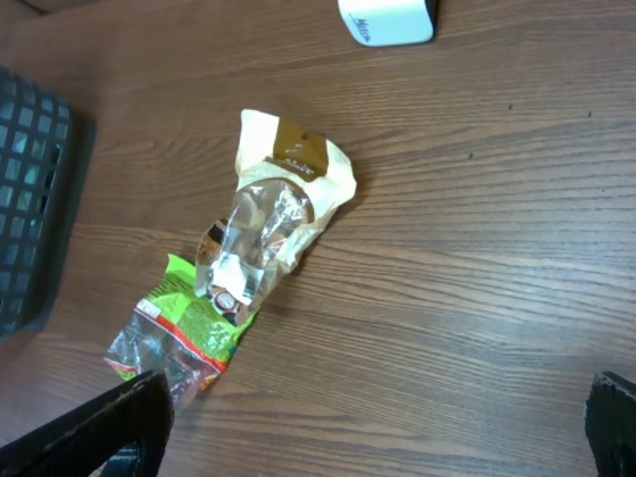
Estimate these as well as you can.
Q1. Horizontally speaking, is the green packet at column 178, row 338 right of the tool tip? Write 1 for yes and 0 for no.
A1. 0

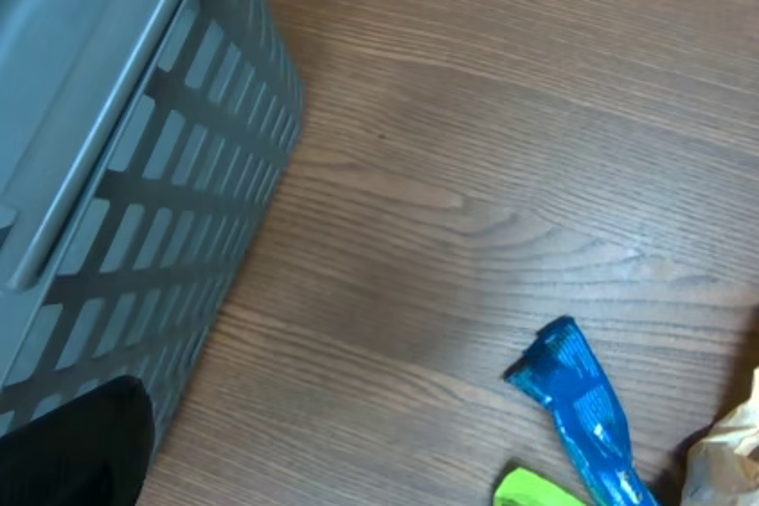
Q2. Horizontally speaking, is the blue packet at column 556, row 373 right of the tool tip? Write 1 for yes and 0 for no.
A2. 1

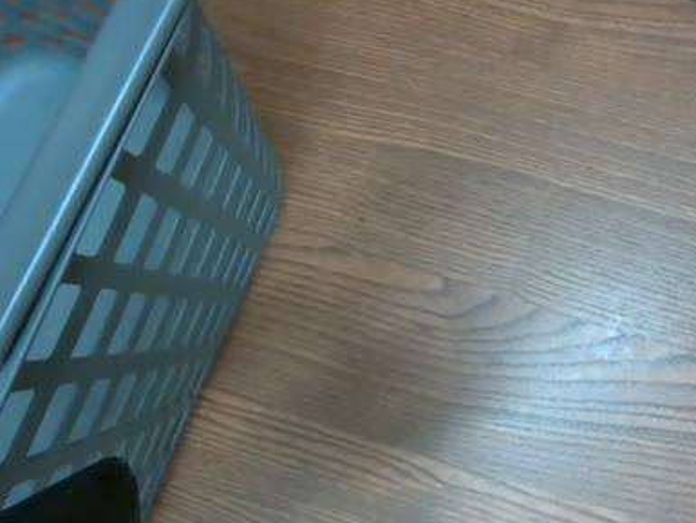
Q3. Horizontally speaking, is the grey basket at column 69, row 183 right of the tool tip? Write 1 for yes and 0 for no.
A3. 0

